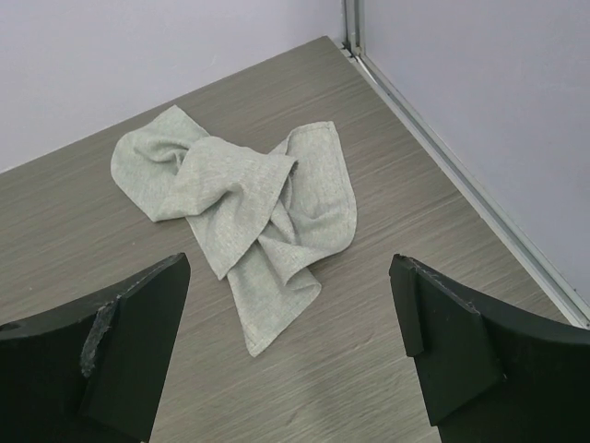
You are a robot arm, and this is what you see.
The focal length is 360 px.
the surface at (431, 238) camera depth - 430 mm.
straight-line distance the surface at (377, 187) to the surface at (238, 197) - 183 mm.
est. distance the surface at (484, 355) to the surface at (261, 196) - 364 mm.
